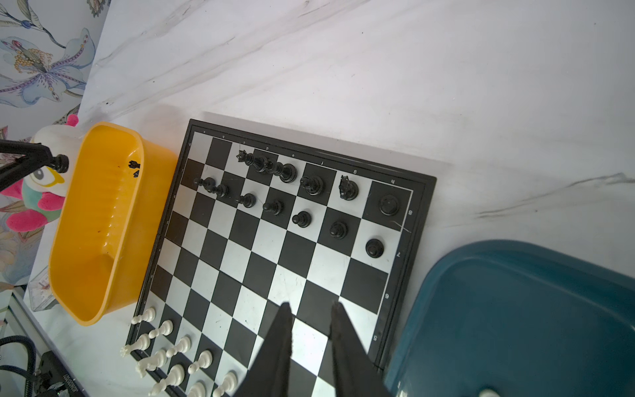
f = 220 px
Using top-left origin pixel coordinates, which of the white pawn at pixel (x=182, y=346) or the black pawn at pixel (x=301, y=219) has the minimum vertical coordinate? The black pawn.
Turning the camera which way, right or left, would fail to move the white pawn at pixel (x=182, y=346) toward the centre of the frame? Right.
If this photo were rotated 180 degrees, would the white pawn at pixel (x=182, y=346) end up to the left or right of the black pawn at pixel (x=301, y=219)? Right.
